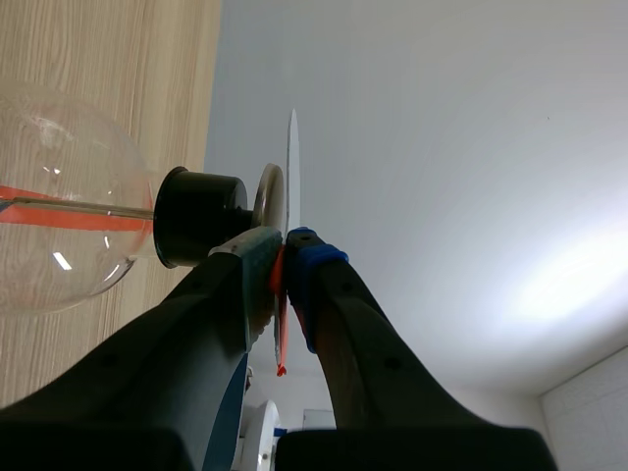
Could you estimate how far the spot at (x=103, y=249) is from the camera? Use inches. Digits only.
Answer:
5.4
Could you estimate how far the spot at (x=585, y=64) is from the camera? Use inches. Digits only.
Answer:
34.8
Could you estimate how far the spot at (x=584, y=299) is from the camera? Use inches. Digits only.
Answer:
63.2
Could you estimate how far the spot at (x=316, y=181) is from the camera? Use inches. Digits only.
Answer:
46.8
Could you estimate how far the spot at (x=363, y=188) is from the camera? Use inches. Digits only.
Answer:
47.2
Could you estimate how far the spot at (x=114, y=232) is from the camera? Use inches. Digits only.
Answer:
5.3
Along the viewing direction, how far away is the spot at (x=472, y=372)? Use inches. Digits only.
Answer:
90.1
